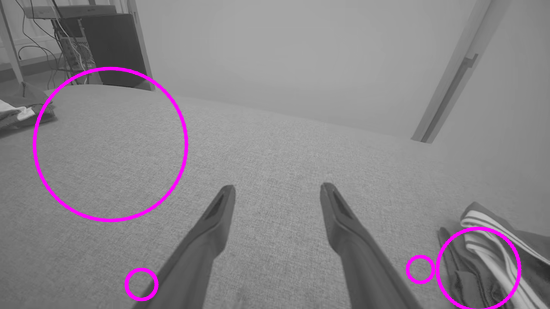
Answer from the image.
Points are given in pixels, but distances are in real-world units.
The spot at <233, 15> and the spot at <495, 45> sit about 68.7 centimeters from each other.
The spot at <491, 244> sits 17.3 centimeters from the camera.
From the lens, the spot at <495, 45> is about 49.3 centimeters away.
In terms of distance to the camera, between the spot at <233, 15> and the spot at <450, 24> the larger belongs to the spot at <233, 15>.
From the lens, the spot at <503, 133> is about 57.4 centimeters away.
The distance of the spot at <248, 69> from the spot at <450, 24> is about 55.1 centimeters.
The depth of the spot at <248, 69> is 68.9 centimeters.
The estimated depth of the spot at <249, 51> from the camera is 65.5 centimeters.
